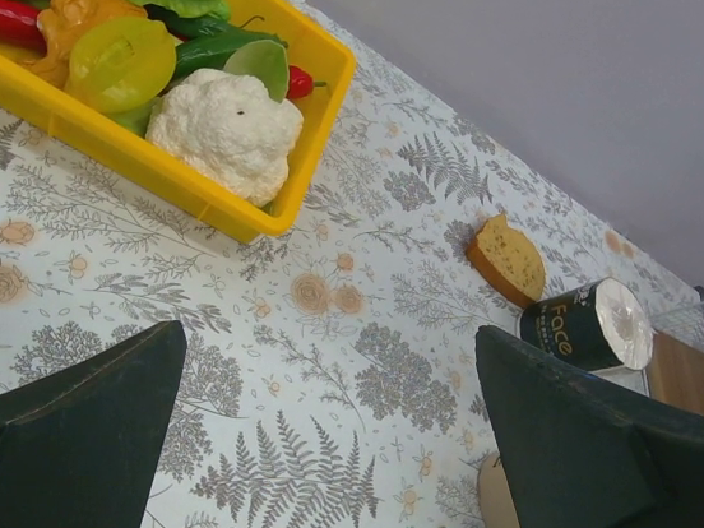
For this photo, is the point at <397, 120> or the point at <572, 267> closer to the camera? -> point at <397, 120>
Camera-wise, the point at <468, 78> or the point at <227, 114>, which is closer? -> point at <227, 114>
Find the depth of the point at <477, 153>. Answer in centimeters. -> 68.9
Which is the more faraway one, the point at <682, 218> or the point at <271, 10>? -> point at <682, 218>
